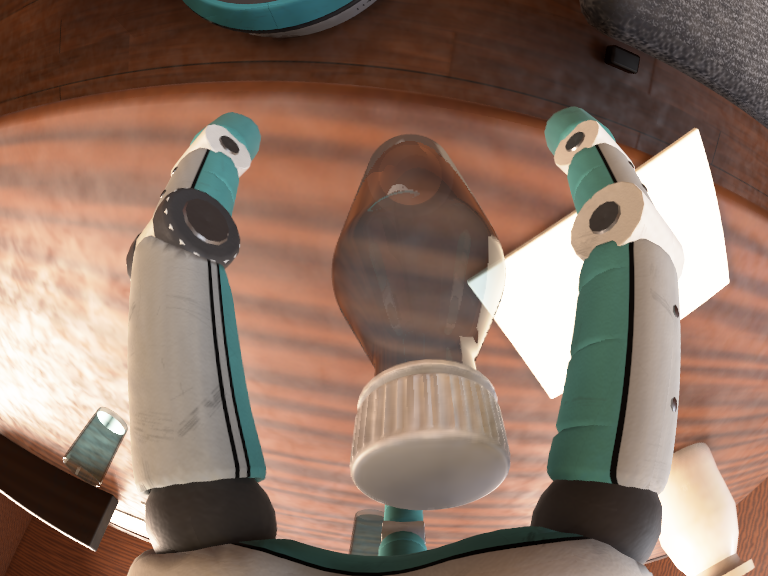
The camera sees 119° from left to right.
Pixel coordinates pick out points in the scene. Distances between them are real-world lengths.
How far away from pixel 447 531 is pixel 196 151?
2.247 feet

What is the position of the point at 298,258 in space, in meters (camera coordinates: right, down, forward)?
(-0.068, -0.023, 0.287)

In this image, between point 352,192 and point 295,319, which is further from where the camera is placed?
point 295,319

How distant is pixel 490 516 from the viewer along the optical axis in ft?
1.701

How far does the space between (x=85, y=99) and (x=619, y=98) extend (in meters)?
1.215

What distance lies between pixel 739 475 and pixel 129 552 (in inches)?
197.99

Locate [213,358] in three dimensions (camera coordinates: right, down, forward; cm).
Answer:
(-2.4, 1.0, 4.8)

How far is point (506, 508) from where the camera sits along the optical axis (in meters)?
0.503

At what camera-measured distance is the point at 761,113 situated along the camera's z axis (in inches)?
14.33

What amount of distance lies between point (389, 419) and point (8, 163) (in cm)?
47.4

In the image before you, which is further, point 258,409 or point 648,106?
point 648,106

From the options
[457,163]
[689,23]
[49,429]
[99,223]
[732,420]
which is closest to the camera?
[457,163]

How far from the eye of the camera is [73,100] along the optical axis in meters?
0.219

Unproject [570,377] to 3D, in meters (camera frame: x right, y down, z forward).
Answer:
(0.028, 0.013, 0.049)

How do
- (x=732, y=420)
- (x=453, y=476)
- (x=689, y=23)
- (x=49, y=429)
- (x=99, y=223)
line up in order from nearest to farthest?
(x=453, y=476), (x=99, y=223), (x=689, y=23), (x=732, y=420), (x=49, y=429)

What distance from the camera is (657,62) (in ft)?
2.501

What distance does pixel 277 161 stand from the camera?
24.7cm

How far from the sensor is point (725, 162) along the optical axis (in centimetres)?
88.2

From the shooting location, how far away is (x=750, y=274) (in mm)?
268

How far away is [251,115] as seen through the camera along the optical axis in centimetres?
22.9

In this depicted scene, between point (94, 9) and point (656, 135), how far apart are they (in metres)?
1.897

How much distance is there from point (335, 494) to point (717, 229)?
578 millimetres

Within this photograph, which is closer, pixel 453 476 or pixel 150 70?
pixel 453 476
